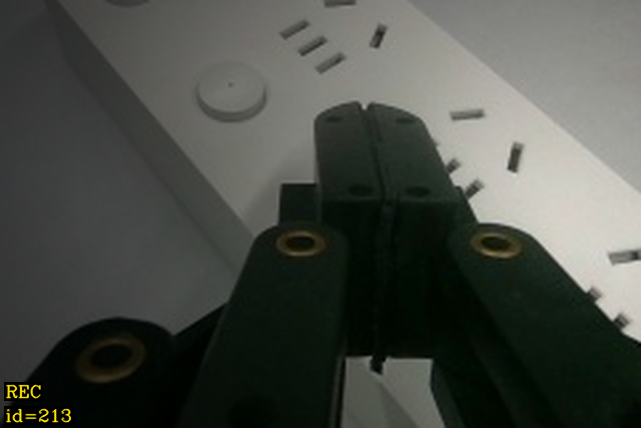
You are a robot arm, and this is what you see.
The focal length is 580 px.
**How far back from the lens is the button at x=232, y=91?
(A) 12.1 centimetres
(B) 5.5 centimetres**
A

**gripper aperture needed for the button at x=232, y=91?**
1.4 centimetres

